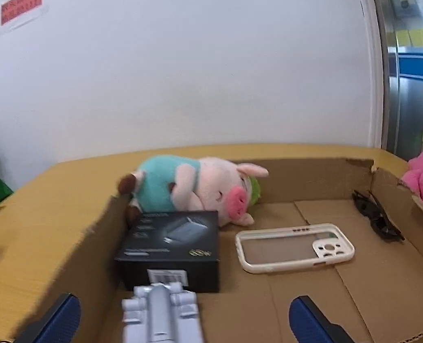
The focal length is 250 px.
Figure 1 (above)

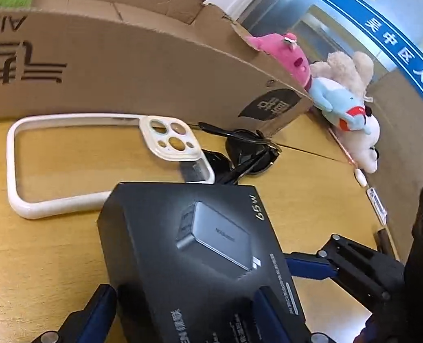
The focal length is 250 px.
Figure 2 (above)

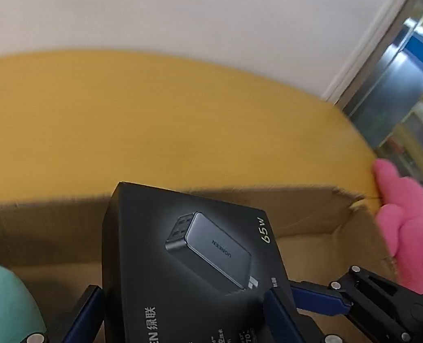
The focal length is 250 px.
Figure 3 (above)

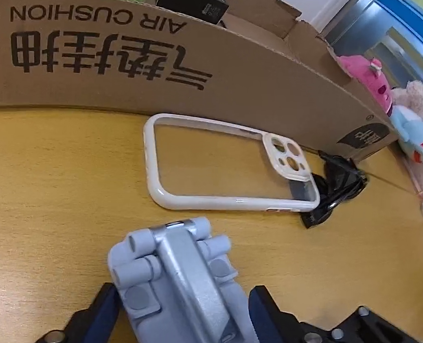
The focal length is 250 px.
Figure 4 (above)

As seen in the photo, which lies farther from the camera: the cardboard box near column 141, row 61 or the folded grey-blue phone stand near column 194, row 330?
cardboard box
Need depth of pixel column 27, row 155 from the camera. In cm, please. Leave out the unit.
12.4
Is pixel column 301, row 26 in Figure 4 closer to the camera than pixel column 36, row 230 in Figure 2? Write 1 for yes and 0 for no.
0
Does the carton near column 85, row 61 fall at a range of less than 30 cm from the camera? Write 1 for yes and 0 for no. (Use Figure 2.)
1
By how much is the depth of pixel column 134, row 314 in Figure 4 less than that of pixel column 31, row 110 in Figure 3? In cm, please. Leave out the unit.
18.1
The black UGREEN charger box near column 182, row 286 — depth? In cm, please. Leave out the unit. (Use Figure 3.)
10.0
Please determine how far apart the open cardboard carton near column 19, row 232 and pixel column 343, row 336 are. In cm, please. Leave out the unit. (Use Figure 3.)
33.9
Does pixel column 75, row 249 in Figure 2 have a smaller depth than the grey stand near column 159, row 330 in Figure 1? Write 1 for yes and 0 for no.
1
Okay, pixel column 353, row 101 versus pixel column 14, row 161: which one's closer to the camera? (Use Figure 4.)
pixel column 14, row 161
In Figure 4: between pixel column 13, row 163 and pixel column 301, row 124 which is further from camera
pixel column 301, row 124
